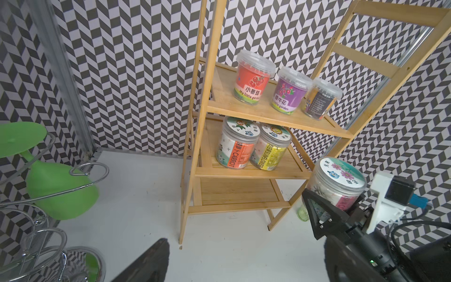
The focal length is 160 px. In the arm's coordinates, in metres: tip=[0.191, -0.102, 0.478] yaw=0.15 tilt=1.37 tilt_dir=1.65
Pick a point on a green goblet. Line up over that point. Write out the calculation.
Green goblet: pixel (60, 188)
Spot straight below the gripper: below the picture
Error right in the picture: about -0.260 m
Error up in the picture: about 0.139 m
Picture right, in the arm's axes = (cos(yaw), sin(yaw)) = (cos(0.15), sin(0.15)) = (0.989, 0.149)
Picture up, in the arm's axes = (-sin(yaw), cos(yaw)) = (-0.149, 0.989)
Move = error right * picture right + error up * picture up = -0.260 * (0.989, 0.149) + 0.139 * (-0.149, 0.989) = (-0.278, 0.099) m
Goal = tip + move = (0.191, -0.102) + (-0.278, 0.099) = (-0.087, -0.003) m
Distance to move = sqrt((-0.278)^2 + 0.099^2) = 0.295 m
Already lined up (within 0.02 m)? 0.295 >= 0.02, so no
